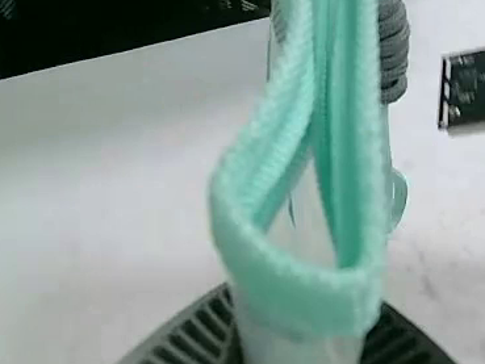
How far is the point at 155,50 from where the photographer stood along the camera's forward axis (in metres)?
0.53

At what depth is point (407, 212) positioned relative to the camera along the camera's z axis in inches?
14.24

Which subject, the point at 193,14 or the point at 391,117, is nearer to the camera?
the point at 391,117

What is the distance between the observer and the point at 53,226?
1.321 ft

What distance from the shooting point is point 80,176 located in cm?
43.3

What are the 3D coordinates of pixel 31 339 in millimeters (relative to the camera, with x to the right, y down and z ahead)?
(-115, 86, 345)

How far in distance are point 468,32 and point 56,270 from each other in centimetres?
37.0

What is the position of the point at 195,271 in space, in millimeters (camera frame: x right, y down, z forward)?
(-28, 53, 359)

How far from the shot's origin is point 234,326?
11.1 centimetres

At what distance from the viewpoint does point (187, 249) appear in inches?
14.60

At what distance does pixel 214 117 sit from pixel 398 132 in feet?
0.46

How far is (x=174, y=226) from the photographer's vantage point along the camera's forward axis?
386mm

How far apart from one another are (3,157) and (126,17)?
0.863 ft

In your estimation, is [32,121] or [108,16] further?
[108,16]

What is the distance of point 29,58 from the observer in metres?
0.71

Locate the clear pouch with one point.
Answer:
[325, 102]

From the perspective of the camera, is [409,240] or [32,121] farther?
[32,121]

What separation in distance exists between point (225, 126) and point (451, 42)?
0.20m
